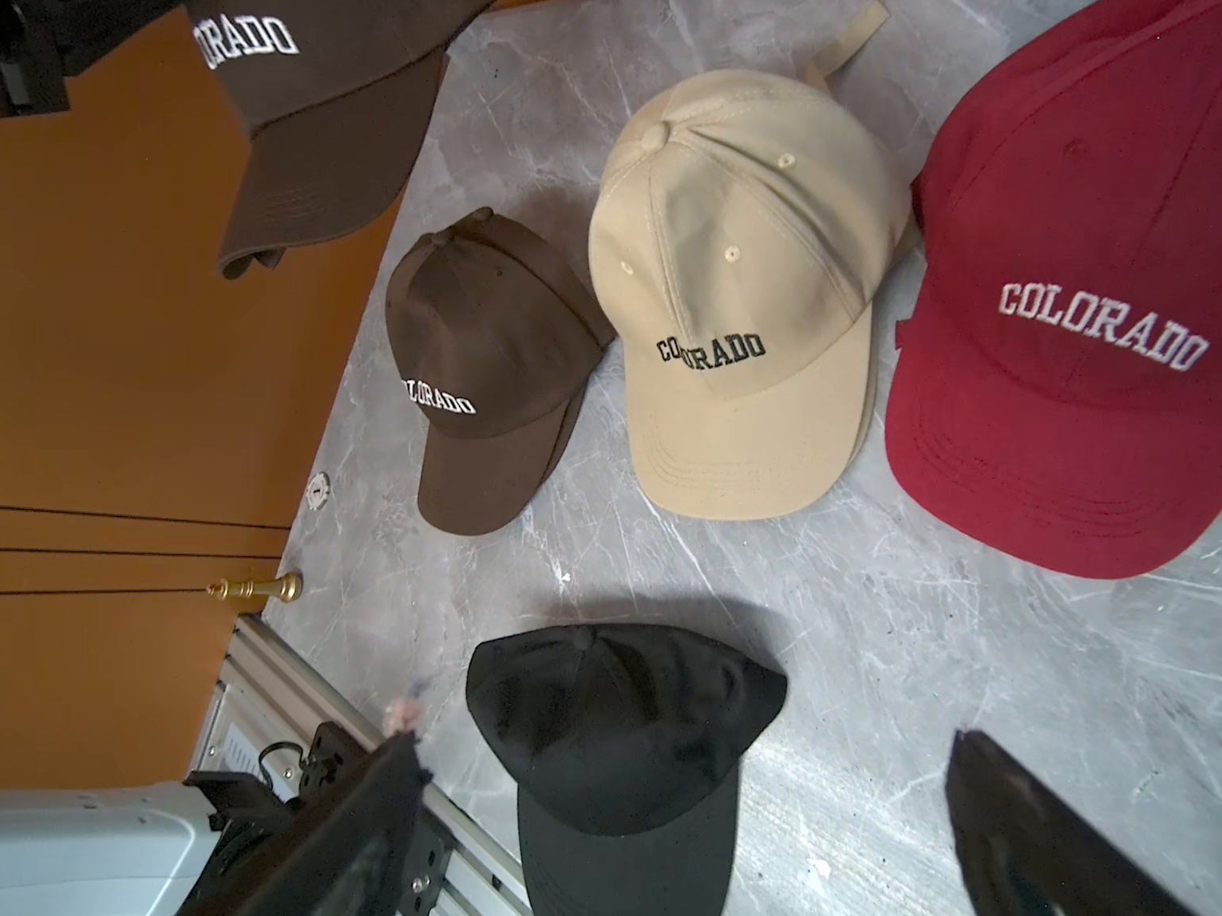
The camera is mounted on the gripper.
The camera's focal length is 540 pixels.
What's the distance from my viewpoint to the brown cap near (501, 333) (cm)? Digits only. 38.7
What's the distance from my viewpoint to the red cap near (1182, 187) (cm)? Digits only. 19.5
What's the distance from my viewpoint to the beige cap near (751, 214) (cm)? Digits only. 29.0
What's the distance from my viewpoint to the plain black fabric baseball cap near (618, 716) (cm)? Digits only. 30.8
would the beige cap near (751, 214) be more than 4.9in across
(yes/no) yes
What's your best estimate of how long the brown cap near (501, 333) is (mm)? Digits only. 242
